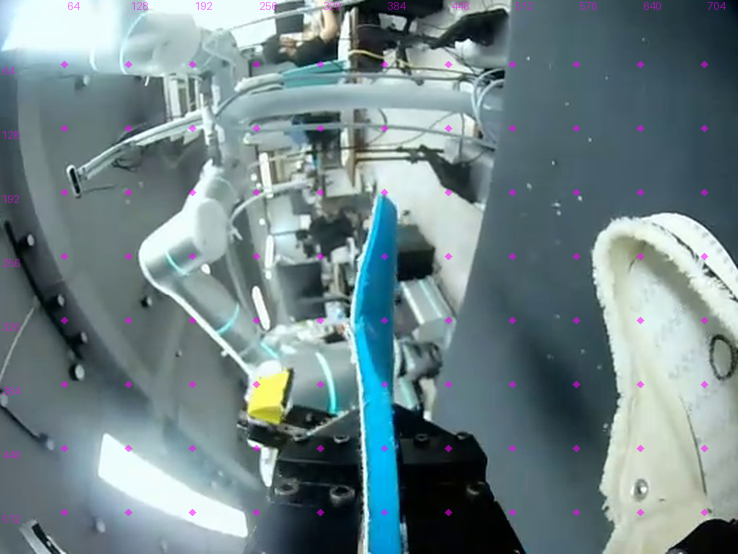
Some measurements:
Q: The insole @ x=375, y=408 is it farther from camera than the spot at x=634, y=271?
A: no
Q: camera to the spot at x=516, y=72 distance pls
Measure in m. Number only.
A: 0.21
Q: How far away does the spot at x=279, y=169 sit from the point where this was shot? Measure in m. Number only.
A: 4.80
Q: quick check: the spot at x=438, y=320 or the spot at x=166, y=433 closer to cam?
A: spot at x=438, y=320
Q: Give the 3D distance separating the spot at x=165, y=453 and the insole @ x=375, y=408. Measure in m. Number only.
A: 3.59
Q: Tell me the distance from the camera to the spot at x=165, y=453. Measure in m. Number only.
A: 2.23
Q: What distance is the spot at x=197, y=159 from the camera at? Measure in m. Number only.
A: 4.14
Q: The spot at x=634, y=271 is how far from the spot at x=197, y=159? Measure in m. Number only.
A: 5.41
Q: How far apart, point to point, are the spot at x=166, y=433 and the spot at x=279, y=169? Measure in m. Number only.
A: 4.33
